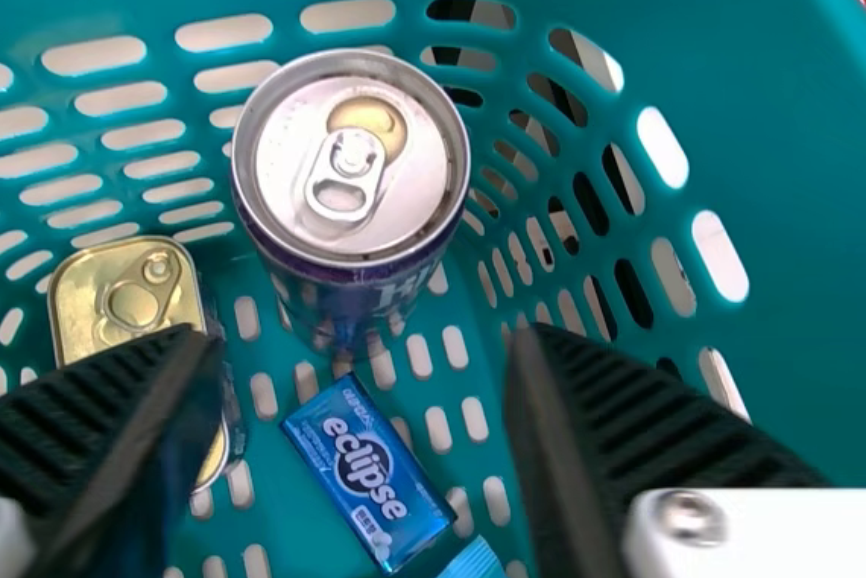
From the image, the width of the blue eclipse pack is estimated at 3.7 centimetres.
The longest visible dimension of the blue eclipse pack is 7.5 centimetres.
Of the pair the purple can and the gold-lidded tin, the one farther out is the gold-lidded tin.
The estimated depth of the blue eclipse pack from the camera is 24.3 centimetres.
